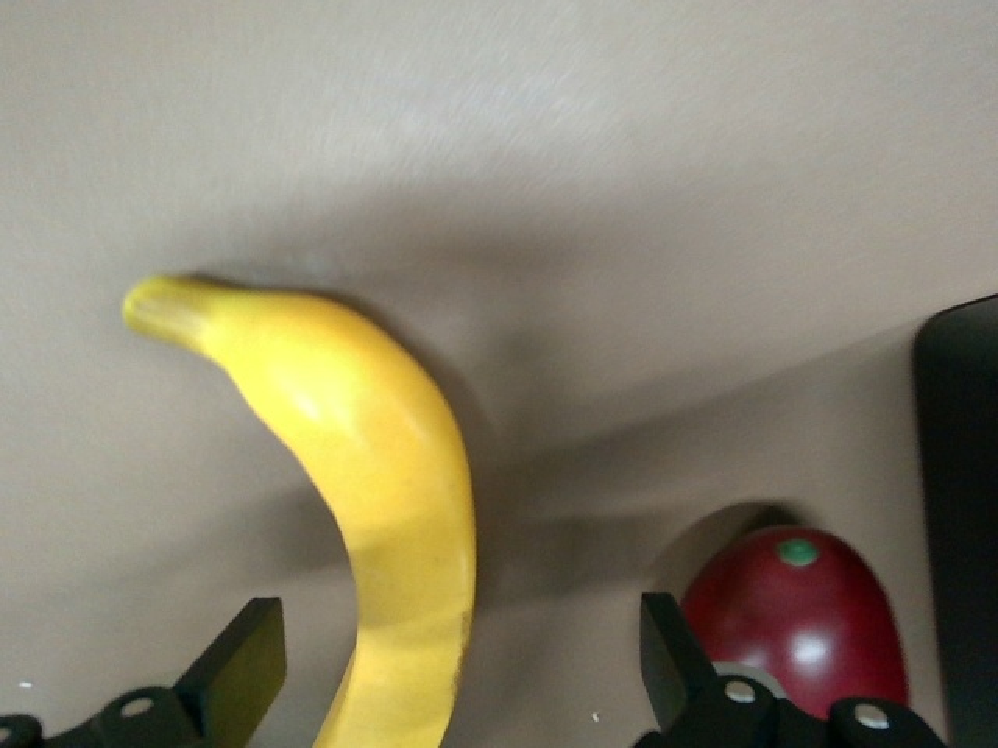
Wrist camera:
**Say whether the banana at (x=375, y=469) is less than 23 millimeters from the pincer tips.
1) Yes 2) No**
2

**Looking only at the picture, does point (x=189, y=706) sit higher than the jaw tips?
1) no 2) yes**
1

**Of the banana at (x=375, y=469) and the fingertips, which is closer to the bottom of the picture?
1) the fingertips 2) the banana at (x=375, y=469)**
1

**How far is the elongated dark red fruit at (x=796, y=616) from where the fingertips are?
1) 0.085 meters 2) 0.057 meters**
1

